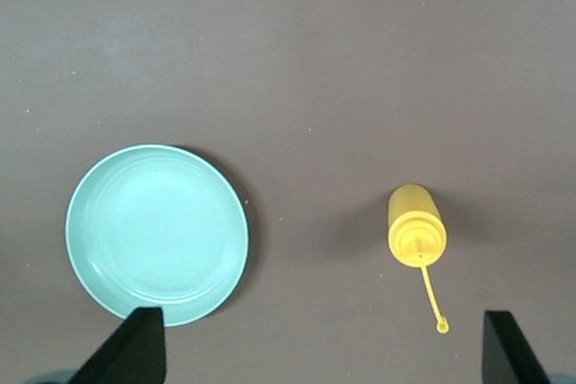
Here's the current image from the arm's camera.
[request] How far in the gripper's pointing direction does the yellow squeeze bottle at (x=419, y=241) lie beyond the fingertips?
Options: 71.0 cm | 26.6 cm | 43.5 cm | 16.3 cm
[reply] 26.6 cm
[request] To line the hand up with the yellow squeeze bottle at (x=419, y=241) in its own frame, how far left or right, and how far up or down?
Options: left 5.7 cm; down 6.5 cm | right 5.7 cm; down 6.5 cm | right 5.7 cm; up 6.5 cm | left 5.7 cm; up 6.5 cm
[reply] right 5.7 cm; down 6.5 cm
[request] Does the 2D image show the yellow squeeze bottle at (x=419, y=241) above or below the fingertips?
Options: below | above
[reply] above
